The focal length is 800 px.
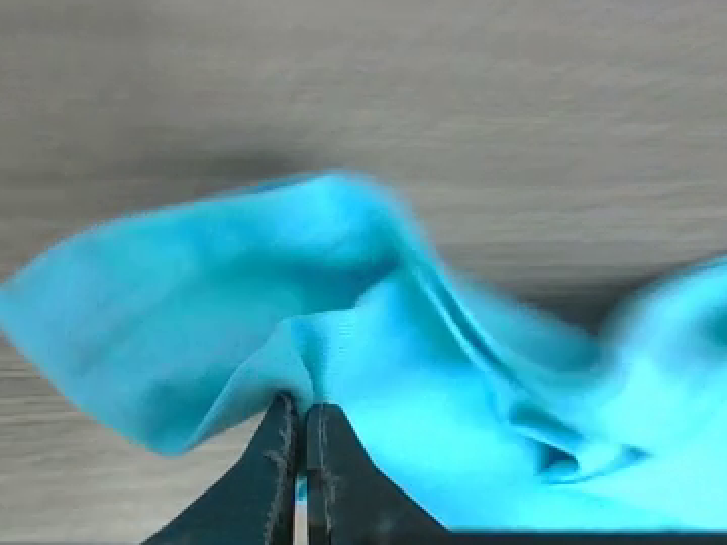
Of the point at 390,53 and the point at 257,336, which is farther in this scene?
the point at 390,53

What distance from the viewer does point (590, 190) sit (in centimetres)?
23.3

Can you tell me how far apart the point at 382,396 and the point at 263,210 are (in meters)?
0.056

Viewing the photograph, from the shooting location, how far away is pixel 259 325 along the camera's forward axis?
0.187 meters

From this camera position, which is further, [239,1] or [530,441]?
[530,441]

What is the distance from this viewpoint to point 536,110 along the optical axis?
224mm

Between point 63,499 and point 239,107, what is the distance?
0.356 ft

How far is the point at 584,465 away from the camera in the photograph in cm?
21.3

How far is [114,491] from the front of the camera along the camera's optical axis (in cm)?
19.9

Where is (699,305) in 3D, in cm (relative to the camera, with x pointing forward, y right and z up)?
(24.3, 10.1, -1.0)

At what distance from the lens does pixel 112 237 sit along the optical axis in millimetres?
178

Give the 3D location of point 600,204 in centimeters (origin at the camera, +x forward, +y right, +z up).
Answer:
(23.5, 6.9, 1.9)

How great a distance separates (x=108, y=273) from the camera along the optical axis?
0.588ft

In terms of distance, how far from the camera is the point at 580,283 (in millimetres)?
236

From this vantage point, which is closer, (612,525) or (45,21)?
(45,21)

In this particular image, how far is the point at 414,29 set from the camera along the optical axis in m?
0.210

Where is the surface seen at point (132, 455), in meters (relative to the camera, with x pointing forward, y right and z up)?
(0.199, -0.060, -0.047)

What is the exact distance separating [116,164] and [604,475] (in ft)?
0.500

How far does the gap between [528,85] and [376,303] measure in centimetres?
7.9

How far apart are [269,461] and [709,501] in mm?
172
